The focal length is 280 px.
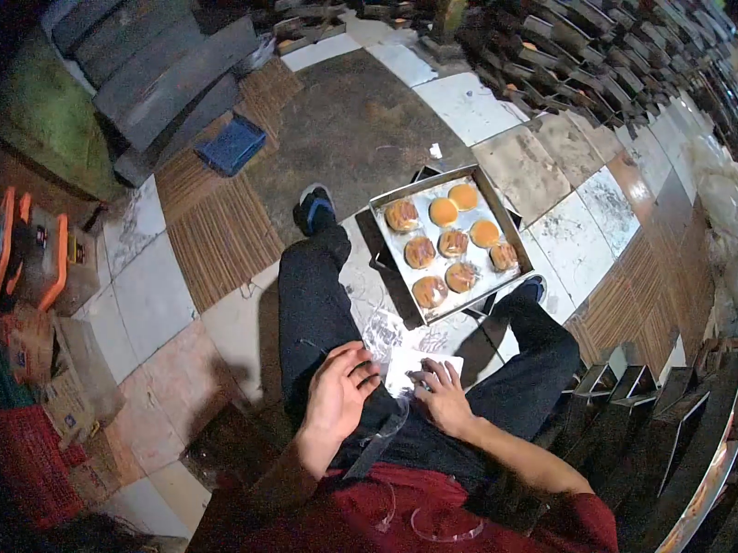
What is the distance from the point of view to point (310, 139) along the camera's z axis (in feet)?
3.27

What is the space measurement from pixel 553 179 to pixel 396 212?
78.1cm

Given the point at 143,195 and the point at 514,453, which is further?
the point at 143,195

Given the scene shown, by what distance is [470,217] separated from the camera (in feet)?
2.88

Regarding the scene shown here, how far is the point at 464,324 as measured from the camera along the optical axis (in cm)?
87.8

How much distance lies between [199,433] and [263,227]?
759mm

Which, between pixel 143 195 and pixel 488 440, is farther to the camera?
pixel 143 195

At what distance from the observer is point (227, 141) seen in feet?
3.16

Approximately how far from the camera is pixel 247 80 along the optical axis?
100.0 cm

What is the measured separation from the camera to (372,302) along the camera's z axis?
89.9cm

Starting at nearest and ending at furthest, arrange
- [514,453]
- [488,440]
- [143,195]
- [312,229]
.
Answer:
[514,453] < [488,440] < [312,229] < [143,195]

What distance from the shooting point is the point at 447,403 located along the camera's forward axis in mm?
409

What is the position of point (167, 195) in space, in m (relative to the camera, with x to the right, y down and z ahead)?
(-0.856, -0.336, 0.935)

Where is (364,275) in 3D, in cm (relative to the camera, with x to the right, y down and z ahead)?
(-1.3, -0.4, 91.2)

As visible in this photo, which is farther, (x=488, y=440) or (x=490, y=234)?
(x=490, y=234)

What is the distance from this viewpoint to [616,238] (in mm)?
966

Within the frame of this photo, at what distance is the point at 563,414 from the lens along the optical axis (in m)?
0.49

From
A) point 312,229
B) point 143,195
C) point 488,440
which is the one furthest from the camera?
point 143,195

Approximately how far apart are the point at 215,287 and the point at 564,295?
4.208 feet

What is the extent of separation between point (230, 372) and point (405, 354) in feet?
2.01

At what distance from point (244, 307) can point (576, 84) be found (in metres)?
1.71

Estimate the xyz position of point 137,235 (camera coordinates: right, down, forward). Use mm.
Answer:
(-983, -170, 884)

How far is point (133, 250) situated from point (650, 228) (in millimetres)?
2617
